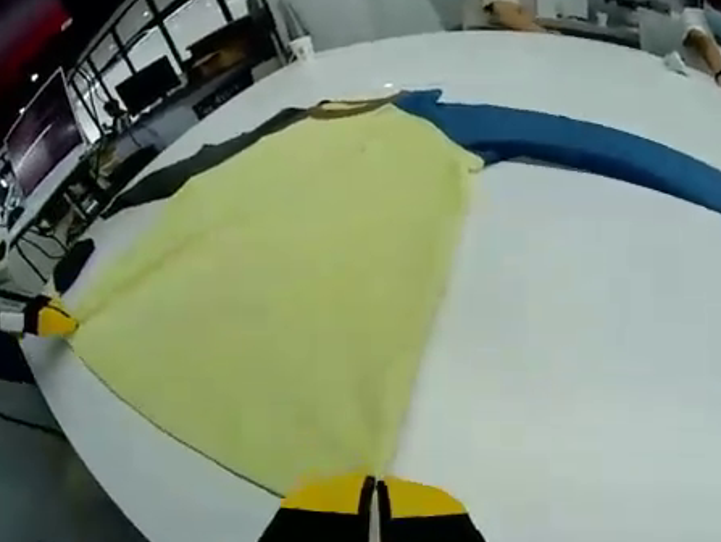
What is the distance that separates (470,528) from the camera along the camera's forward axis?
0.065 meters

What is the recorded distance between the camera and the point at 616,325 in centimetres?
13.6

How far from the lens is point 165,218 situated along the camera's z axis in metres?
0.366

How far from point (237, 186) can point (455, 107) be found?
0.830ft

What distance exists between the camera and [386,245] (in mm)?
216

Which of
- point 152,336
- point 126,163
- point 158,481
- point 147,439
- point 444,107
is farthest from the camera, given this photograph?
point 126,163

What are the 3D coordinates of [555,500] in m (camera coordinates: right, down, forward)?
(0.077, 0.086, 0.094)

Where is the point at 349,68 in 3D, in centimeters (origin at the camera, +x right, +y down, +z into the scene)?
(-2.5, -45.1, 65.9)

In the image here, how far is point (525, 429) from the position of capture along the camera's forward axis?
119 millimetres

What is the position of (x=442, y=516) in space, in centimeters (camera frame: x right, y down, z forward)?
(2.2, 6.5, 7.2)

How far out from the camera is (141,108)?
2.208 meters

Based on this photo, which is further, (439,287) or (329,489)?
(439,287)

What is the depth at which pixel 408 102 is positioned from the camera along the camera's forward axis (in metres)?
0.368

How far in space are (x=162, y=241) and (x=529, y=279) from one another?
13.72 inches

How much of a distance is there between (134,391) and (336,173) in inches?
9.63

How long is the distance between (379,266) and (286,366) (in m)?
0.080

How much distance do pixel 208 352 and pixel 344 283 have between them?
3.83 inches

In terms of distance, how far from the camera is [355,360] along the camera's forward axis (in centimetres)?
16.5

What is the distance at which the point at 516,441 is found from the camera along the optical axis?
11.7 cm

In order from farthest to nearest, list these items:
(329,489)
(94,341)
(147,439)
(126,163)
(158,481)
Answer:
(126,163) > (94,341) > (147,439) > (158,481) > (329,489)

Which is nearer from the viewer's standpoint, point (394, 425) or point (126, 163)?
point (394, 425)

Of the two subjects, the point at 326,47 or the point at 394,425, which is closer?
the point at 394,425

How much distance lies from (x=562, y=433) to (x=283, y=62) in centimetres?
288.7
